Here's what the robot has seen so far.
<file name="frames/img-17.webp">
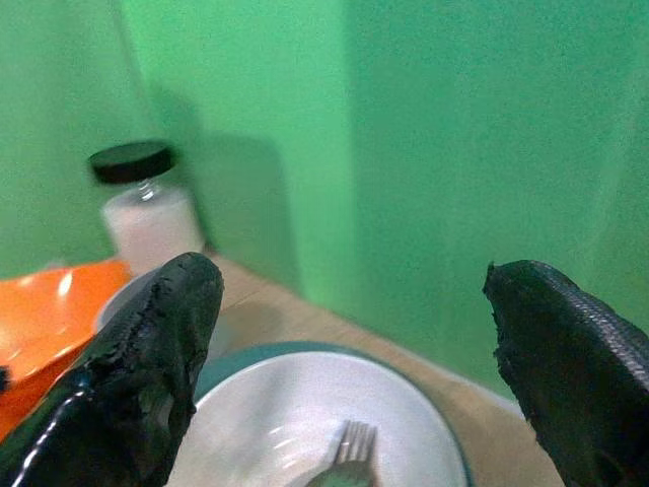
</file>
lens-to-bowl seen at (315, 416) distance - 27.5 cm
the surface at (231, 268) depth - 51.0 cm
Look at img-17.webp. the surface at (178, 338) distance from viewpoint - 7.5 cm
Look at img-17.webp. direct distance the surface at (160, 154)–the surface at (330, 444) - 37.1 cm
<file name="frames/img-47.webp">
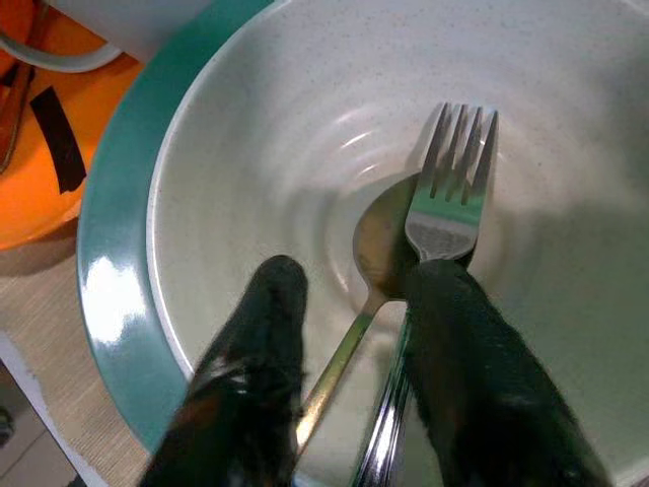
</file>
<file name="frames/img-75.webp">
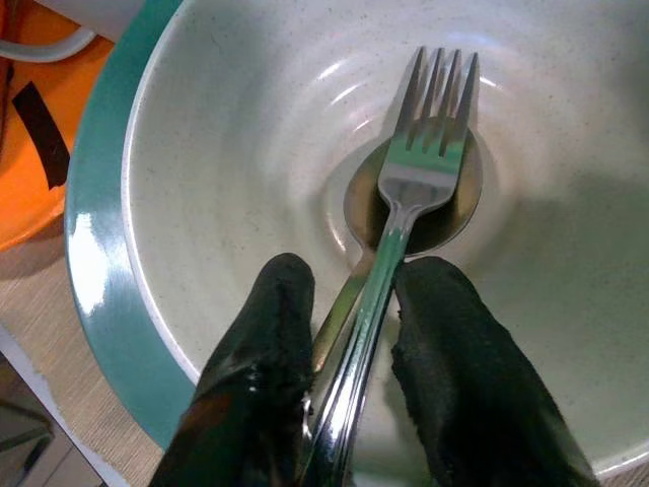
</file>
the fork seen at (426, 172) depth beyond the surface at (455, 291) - 5.0 cm
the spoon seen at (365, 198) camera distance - 13.9 cm
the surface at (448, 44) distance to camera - 13.0 cm
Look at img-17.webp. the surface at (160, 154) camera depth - 48.0 cm
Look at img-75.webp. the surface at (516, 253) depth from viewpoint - 12.5 cm
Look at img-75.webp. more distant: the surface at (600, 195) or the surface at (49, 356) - the surface at (49, 356)
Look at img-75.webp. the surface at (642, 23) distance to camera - 9.9 cm
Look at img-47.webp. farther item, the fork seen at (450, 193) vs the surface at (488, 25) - the fork seen at (450, 193)
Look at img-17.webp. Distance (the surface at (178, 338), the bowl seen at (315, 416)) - 22.5 cm
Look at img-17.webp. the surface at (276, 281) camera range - 46.0 cm
